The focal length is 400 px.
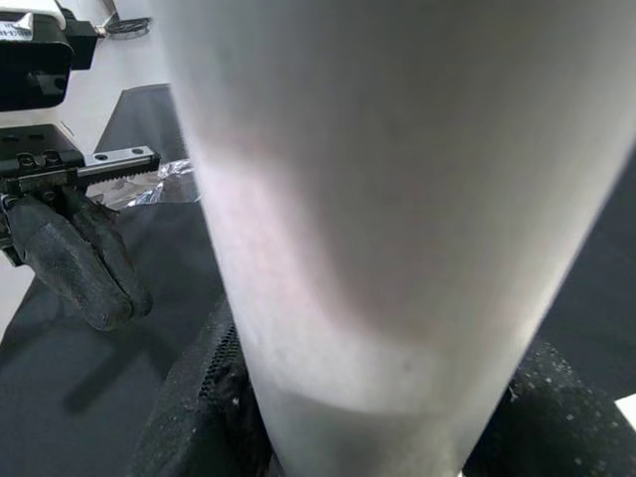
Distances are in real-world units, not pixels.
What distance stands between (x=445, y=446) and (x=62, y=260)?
0.156m

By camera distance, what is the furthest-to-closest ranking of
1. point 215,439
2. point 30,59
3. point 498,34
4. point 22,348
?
point 22,348
point 30,59
point 215,439
point 498,34

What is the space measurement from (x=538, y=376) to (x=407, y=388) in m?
0.022

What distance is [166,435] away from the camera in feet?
0.183

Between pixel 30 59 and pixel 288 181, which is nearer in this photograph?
pixel 288 181

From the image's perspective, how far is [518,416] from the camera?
6.2 cm

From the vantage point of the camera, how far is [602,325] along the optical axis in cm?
22.2

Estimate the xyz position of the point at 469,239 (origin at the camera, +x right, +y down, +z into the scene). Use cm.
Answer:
(1.8, 0.1, 4.8)

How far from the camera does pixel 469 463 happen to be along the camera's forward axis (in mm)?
68

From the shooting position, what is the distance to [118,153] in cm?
22.8

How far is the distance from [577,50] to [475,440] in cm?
5.8

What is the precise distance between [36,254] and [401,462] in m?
0.161

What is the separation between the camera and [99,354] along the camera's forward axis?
0.241m

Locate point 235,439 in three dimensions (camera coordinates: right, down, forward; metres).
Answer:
(-0.013, 0.031, 0.060)

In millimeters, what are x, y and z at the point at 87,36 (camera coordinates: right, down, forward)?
(-107, -91, 185)

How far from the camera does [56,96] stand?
0.187 m

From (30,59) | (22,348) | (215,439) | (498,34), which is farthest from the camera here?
(22,348)

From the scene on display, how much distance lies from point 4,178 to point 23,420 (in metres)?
0.132

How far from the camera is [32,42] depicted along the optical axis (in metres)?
0.166

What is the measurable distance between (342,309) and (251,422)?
0.025 meters

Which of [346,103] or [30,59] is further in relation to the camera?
[30,59]

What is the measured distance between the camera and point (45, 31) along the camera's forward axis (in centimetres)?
17.0

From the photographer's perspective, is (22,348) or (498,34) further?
(22,348)
